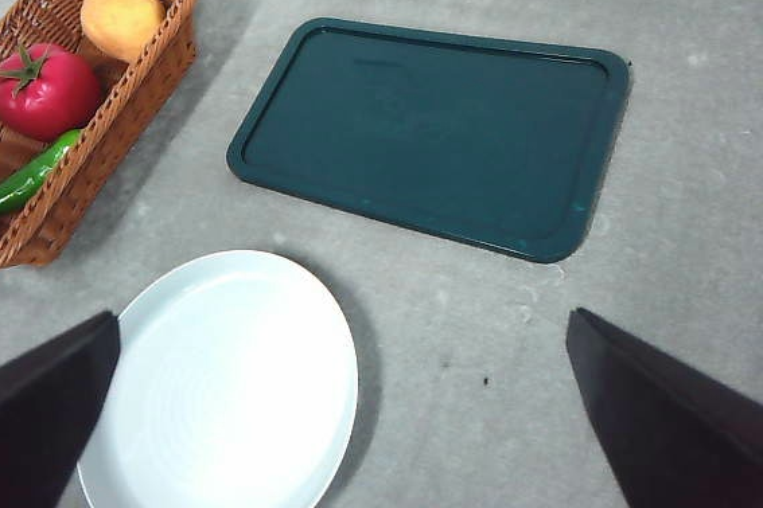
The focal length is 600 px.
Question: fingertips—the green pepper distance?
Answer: 44 cm.

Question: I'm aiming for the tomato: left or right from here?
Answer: Left.

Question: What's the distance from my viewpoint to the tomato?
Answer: 48 cm.

